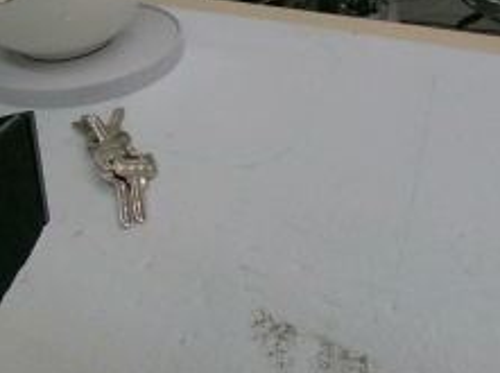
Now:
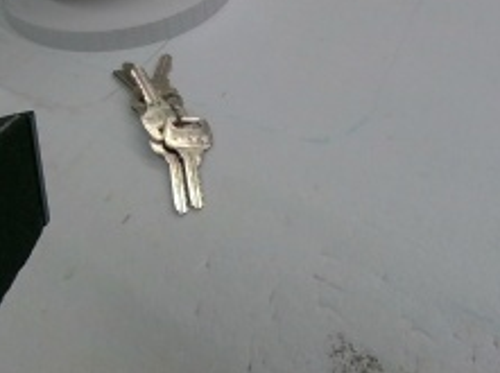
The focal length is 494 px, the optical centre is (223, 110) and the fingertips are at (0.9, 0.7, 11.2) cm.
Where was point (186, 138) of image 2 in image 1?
[133, 168]
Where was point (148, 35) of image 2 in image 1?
[104, 92]
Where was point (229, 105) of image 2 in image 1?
[173, 143]
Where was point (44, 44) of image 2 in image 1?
[11, 104]
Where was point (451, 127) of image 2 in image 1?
[361, 151]
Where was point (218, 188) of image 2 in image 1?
[160, 206]
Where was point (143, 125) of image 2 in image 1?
[96, 159]
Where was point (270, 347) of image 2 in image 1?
[201, 323]
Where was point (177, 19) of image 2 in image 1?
[130, 79]
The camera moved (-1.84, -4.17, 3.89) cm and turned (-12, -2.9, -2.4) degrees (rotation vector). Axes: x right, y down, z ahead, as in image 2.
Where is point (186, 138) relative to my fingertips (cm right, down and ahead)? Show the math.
Same point in image 1: (133, 168)
Lens distortion: small
Without the rotation = (133, 168) rotated by (12, 2.9, 2.4) degrees = (159, 61)
Shift in y = 61 - 138 = -77 px
Pixels from centre = 61 - 110 = -49 px
Depth = (focal length * move down - pixels from centre * move ahead) / shift = (494 * (-4.17) - (-49) * 3.89) / (-77) = (-2059.98 - (-190.61)) / (-77) = -1869.37 / (-77) = 24.3 cm
Right of the camera = (x - centre x) * depth / focal length = (186 - 223) * 24.3 / 494 = -1.8 cm
Down from the camera = (y - centre y) * depth / focal length = (138 - 110) * 24.3 / 494 = 1.4 cm
From the fingertips = (right, down, depth) - fingertips = (-1.8, 1.4, 24.3) - (0.9, 0.7, 11.2) = (-2.7, 0.7, 13.1) cm
Between the fingers? no
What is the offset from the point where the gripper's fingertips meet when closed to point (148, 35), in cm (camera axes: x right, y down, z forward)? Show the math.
Same point in image 1: (104, 92)
Lens distortion: small
Without the rotation = (104, 92) rotated by (12, 2.9, 2.4) degrees = (130, -18)
Shift in y = -18 - 35 = -53 px
Pixels from centre = -18 - 110 = -128 px
Depth = (focal length * move down - pixels from centre * move ahead) / shift = (494 * (-4.17) - (-128) * 3.89) / (-53) = (-2059.98 - (-497.92)) / (-53) = -1562.06 / (-53) = 29.5 cm
Right of the camera = (x - centre x) * depth / focal length = (148 - 223) * 29.5 / 494 = -4.5 cm
Down from the camera = (y - centre y) * depth / focal length = (35 - 110) * 29.5 / 494 = -4.5 cm
From the fingertips = (right, down, depth) - fingertips = (-4.5, -4.5, 29.5) - (0.9, 0.7, 11.2) = (-5.4, -5.2, 18.3) cm
Between the fingers? no
